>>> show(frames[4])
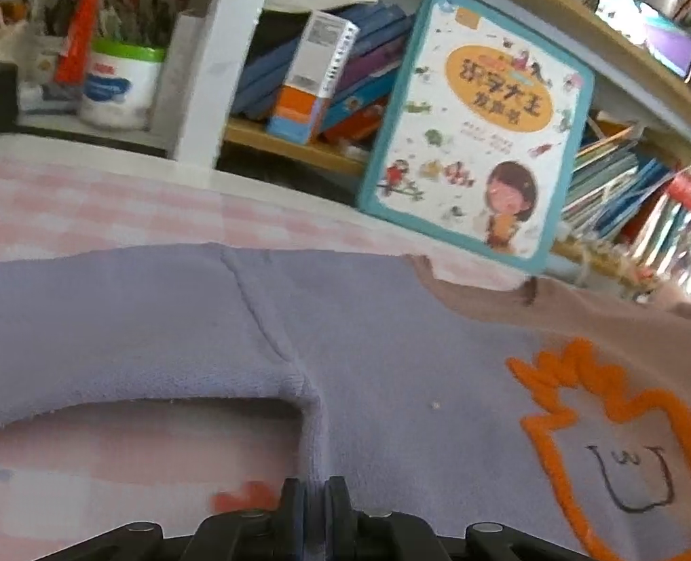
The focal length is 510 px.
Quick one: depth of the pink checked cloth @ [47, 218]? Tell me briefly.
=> Estimated at 28.6 cm.
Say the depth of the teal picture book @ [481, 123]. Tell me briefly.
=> Around 53.9 cm.
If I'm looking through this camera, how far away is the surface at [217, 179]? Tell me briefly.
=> The surface at [217, 179] sits about 46.4 cm away.
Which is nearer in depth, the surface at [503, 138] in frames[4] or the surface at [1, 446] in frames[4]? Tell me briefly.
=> the surface at [1, 446] in frames[4]
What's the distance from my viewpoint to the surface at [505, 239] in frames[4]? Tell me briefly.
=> The depth is 56.8 cm.
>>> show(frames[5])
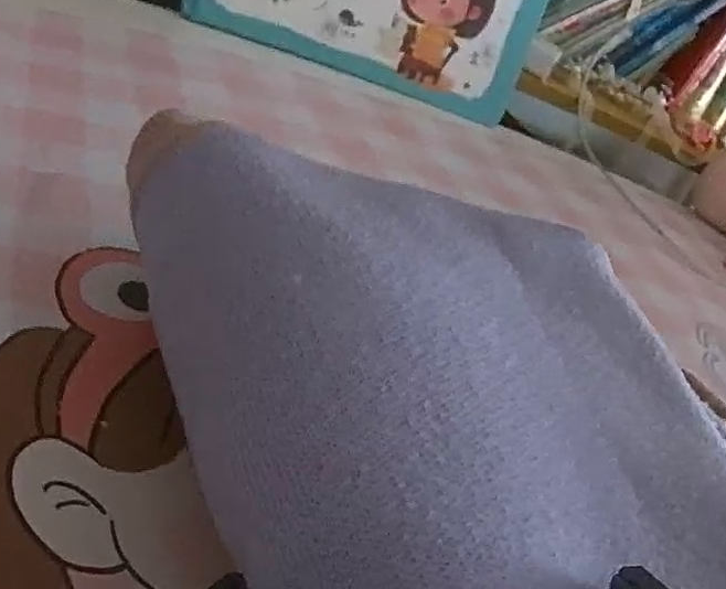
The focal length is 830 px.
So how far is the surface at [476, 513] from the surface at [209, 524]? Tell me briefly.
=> Just about 7.8 cm.
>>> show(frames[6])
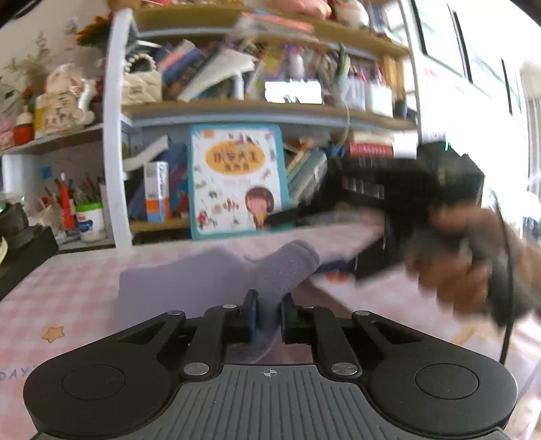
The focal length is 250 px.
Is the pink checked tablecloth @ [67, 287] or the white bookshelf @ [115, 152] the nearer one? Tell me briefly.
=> Closer: the pink checked tablecloth
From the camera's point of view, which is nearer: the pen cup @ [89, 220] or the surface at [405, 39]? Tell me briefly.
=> The pen cup @ [89, 220] is closer to the camera.
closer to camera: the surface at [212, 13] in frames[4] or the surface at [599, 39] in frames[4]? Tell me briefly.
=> The surface at [212, 13] in frames[4] sits closer.
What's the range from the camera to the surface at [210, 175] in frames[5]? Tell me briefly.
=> Its depth is about 18.4 cm.
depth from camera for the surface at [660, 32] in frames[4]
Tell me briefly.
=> Approximately 51.2 cm.
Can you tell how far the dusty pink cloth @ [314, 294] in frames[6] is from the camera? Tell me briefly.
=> 32.1 cm.
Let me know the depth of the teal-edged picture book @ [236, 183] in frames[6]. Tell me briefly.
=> Its depth is about 59.4 cm.
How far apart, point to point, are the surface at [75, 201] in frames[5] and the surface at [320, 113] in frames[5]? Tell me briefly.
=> Just about 20.7 cm.
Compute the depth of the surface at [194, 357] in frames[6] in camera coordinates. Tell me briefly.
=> 6.4 cm or so.
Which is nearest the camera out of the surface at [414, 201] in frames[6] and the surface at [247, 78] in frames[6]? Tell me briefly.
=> Looks like the surface at [414, 201] in frames[6].
